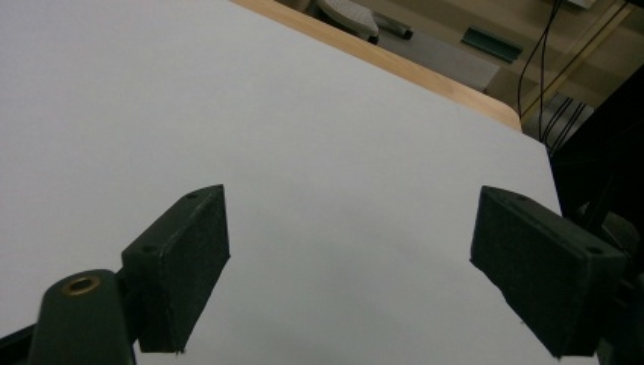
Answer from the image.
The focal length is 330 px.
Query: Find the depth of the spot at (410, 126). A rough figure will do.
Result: About 0.29m from the camera.
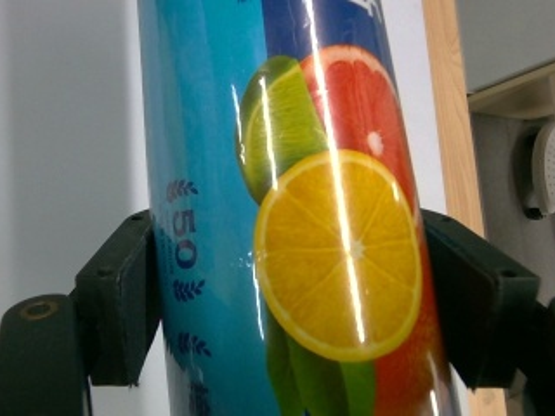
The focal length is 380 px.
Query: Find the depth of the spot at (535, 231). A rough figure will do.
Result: About 1.60m from the camera.
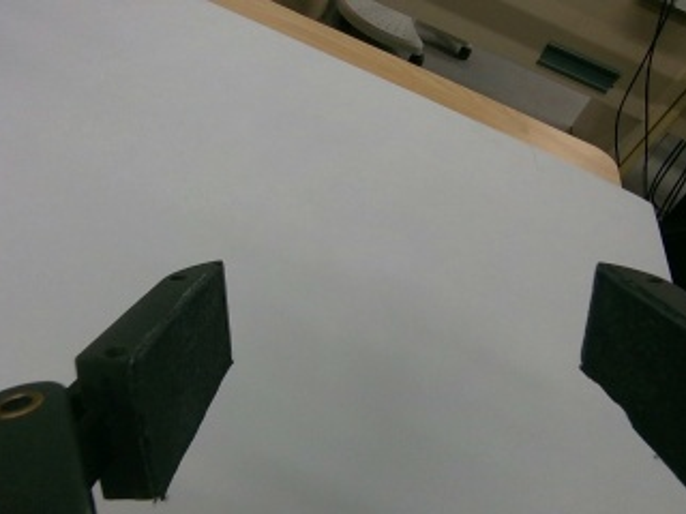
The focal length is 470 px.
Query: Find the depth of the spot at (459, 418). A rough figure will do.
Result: About 0.18m from the camera.
